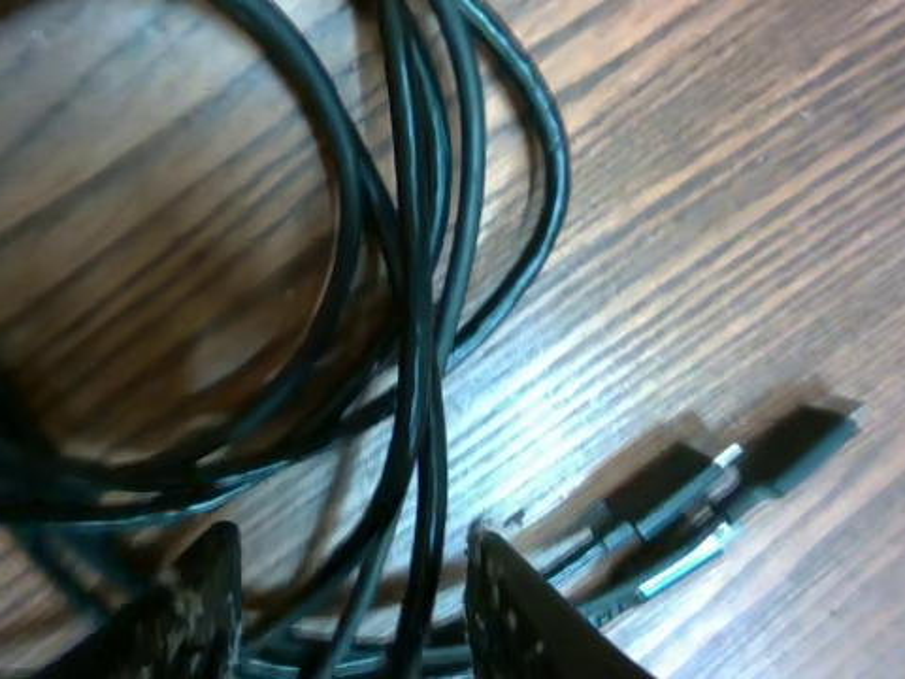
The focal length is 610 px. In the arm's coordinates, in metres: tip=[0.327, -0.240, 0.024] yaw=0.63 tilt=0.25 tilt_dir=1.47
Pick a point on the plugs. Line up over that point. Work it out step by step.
Plugs: at (674, 489)
Going straight down, the gripper lands at: (333, 465)
Offset right in the image ≈ 0.078 m
Offset up in the image ≈ -0.011 m
Image right, in the arm's axes = (cos(yaw), sin(yaw)) = (cos(0.63), sin(0.63)) = (0.808, 0.589)
Image up, in the arm's axes = (-sin(yaw), cos(yaw)) = (-0.589, 0.808)
Move = offset right × image right + offset up × image up = 0.078 × (0.808, 0.589) + (-0.011) × (-0.589, 0.808) = (0.070, 0.037) m
Target = tip + move = (0.327, -0.240) + (0.070, 0.037) = (0.397, -0.203) m
Distance to move = √(0.070² + 0.037²) = 0.079 m
Lined up before moving (within 0.02 m)? 0.079 ≥ 0.02, so no
